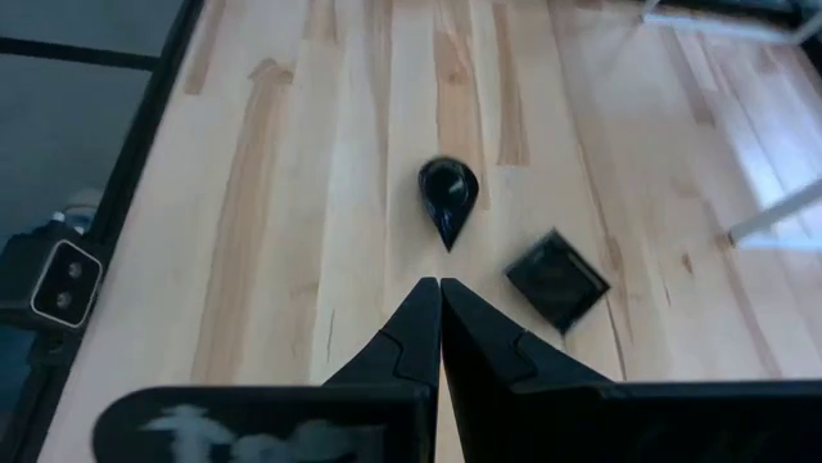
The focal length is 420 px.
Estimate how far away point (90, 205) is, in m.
0.296
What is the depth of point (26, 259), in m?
0.221
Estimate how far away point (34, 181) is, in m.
1.142
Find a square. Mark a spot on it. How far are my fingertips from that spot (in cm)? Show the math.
Where the fingertips would meet: pixel (449, 299), depth ~ 10.9 cm
Square: pixel (552, 275), depth ~ 31.7 cm
Forward = object depth - fingertip depth = 31.7 - 10.9 = 20.8 cm
Right of the fingertips ~ 9.9 cm
Down from the fingertips ~ 1.8 cm
Distance = sqrt(forward**2 + right**2 + down**2) = sqrt(20.8**2 + 9.9**2 + 1.8**2) = 23.1 cm
